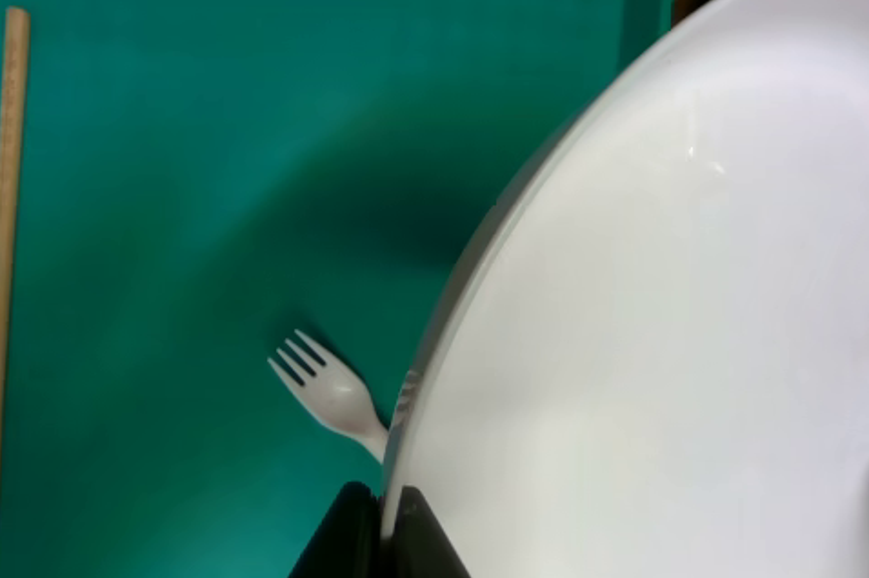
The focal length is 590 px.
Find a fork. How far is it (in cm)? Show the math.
Pixel: (329, 389)
Edge pixels: (315, 418), (357, 376)
Size in pixels = √((357 − 315)² + (418 − 376)²) = 59 px
Real size ≈ 2.6 cm
Distance = focal length × real size / size in pixels = 590 × 2.6 / 59 = 26.0 cm
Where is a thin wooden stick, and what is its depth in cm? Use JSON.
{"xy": [13, 75], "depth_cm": 20.7}
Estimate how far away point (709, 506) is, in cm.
12.5
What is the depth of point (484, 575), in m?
0.107
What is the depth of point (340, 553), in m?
0.069
